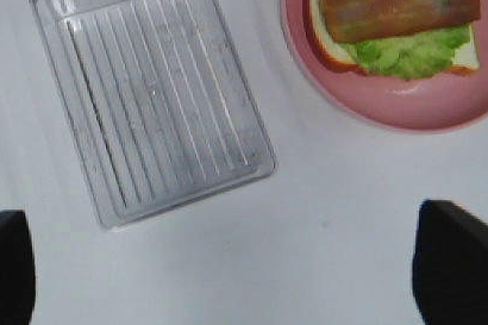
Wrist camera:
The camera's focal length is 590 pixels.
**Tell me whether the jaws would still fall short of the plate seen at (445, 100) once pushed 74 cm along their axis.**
No.

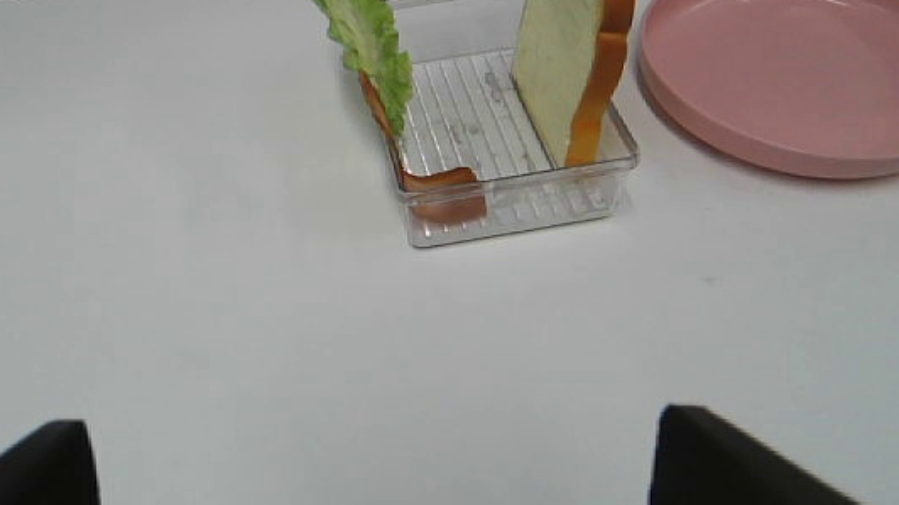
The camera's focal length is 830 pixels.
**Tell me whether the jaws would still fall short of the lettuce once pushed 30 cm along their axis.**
Yes.

